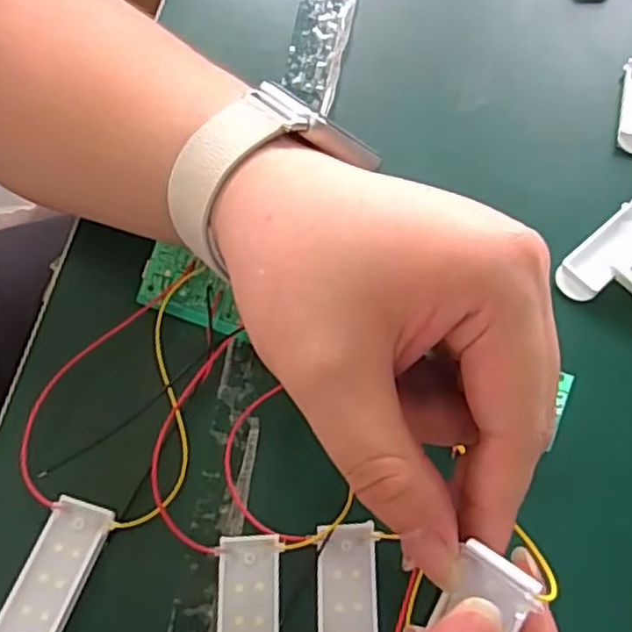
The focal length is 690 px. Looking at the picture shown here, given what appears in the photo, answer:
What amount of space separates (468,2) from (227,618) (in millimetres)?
327

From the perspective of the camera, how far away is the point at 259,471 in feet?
0.86

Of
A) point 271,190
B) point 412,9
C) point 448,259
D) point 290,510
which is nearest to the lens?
point 448,259

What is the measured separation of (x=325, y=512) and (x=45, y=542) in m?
0.10

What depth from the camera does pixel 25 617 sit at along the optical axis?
0.800 feet

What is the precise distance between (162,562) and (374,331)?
13.5 cm

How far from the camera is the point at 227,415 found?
10.79 inches

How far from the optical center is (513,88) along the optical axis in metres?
0.34

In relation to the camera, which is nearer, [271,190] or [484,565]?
[484,565]

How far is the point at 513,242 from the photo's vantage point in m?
0.16

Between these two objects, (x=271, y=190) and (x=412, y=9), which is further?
(x=412, y=9)

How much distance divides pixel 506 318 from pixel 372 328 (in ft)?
0.11

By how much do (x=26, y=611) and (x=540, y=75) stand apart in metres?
0.32

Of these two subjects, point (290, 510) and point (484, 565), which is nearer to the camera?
point (484, 565)

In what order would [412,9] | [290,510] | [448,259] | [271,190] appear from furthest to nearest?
1. [412,9]
2. [290,510]
3. [271,190]
4. [448,259]

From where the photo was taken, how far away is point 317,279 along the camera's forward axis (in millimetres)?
174

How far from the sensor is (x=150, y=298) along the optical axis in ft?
0.96

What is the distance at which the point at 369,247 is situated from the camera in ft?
0.56

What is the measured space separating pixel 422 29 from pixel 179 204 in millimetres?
217

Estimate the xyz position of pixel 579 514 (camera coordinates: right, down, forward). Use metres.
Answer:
(0.098, 0.073, 0.248)

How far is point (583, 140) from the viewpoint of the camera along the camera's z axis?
0.32 m

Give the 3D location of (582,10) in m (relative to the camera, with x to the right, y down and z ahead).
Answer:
(0.151, -0.172, 0.365)

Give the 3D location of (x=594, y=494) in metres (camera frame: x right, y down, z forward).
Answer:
(0.105, 0.066, 0.250)
